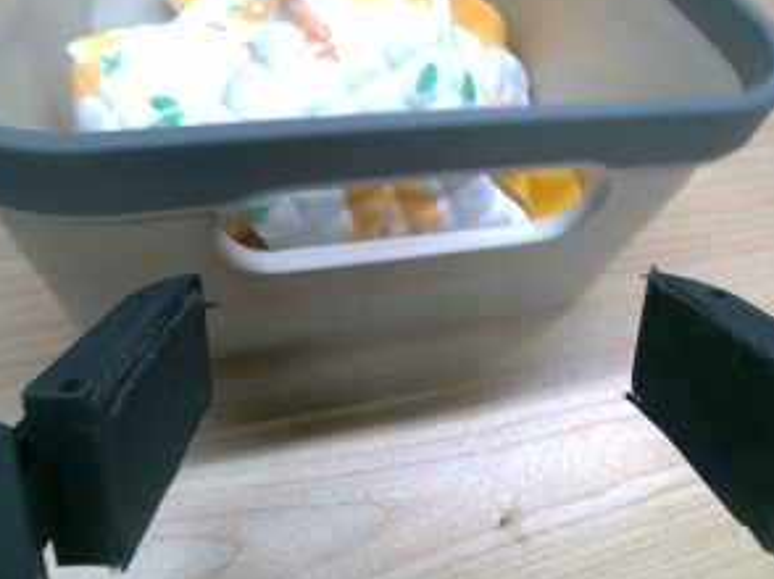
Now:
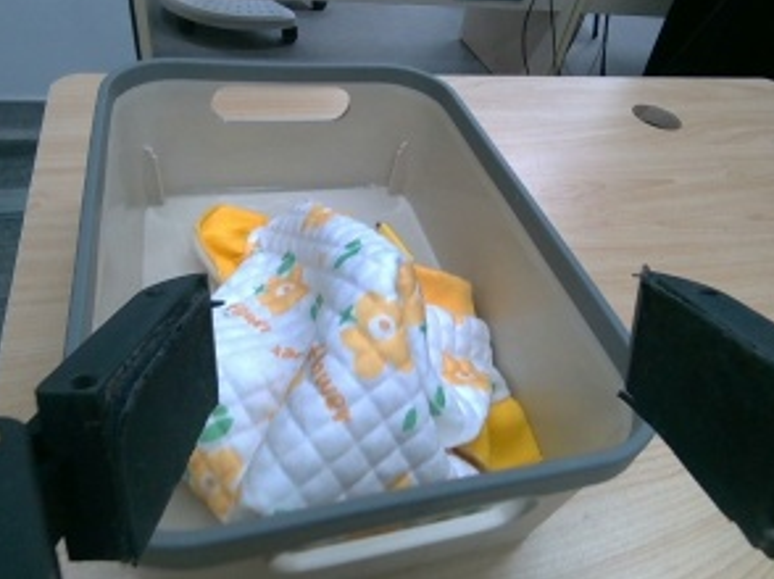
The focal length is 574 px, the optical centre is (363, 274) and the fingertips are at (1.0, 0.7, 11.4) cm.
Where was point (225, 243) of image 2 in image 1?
out of view
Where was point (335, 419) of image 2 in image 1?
[318, 57]
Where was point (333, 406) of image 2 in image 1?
[314, 40]
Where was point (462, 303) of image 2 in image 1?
[493, 36]
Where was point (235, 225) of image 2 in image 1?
out of view
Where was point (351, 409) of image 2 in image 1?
[341, 46]
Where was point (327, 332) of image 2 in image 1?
out of view
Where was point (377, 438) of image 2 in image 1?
[382, 98]
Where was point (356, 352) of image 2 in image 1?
out of view
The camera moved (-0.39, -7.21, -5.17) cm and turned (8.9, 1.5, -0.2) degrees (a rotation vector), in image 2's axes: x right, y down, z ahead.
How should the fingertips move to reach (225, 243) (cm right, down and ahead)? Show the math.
In image 1: out of view, so can't triangulate
Depth ≈ 31.0 cm
Right of the camera = (x - centre x) × depth / focal length = (225 - 363) × 31.0 / 574 = -7.5 cm
Down from the camera = (y - centre y) × depth / focal length = (243 - 274) × 31.0 / 574 = -1.7 cm
Offset = (right, down, depth) - fingertips = (-7.5, -1.7, 31.0) - (1.0, 0.7, 11.4) = (-8.5, -2.4, 19.6) cm
Would closing now pinch that exact spot? no
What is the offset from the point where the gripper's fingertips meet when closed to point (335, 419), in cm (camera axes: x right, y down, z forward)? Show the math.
In image 1: (318, 57)
Lens distortion: small
With the camera's turn undone = (318, 57) rotated by (-8.9, -1.5, 0.2) degrees = (306, 153)
Disparity in y = 153 - 419 = -266 px
Pixels from centre = 153 - 274 = -121 px
Depth = (focal length × move down - pixels from centre × move ahead) / disparity = (574 × (-7.21) - (-121) × (-5.17)) / (-266) = (-4138.54 - 625.57) / (-266) = -4764.11 / (-266) = 17.9 cm
Right of the camera = (x - centre x) × depth / focal length = (335 - 363) × 17.9 / 574 = -0.9 cm
Down from the camera = (y - centre y) × depth / focal length = (419 - 274) × 17.9 / 574 = 4.5 cm
Offset = (right, down, depth) - fingertips = (-0.9, 4.5, 17.9) - (1.0, 0.7, 11.4) = (-1.9, 3.8, 6.5) cm
Would closing now pinch that exact spot? no
